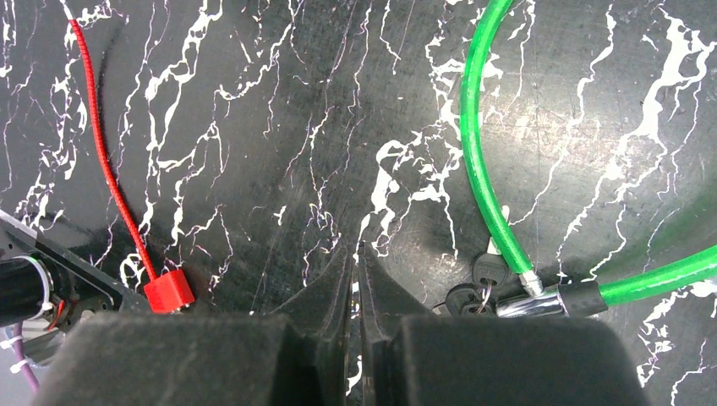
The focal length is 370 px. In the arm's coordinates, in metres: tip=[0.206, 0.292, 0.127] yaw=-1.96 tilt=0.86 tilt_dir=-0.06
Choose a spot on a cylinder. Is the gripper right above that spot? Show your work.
Cylinder: at (23, 283)
Where the gripper would land: (409, 223)
Error right in the image ≈ -0.357 m
Error up in the image ≈ -0.067 m
Image right, in the arm's axes = (cos(yaw), sin(yaw)) = (cos(-1.96), sin(-1.96)) = (-0.379, -0.925)
Image up, in the arm's axes = (-sin(yaw), cos(yaw)) = (0.925, -0.379)
Move = error right × image right + error up × image up = -0.357 × (-0.379, -0.925) + (-0.067) × (0.925, -0.379) = (0.073, 0.356) m
Goal = tip + move = (0.206, 0.292) + (0.073, 0.356) = (0.279, 0.648) m
Length of the move = √(0.073² + 0.356²) = 0.363 m
Lined up (within 0.02 m)? 0.363 ≥ 0.02, so no
